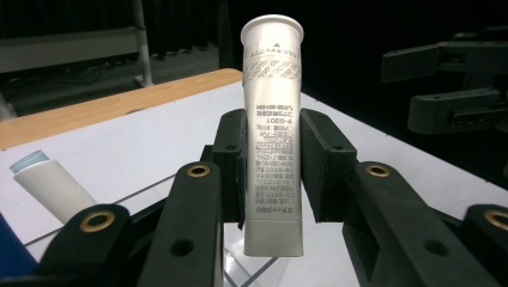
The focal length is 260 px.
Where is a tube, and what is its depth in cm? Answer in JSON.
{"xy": [272, 120], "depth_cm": 8.8}
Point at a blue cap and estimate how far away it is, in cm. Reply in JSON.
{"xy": [30, 160], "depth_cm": 8.6}
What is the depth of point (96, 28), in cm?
176.4
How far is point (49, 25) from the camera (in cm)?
157.6
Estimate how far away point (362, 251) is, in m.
0.07
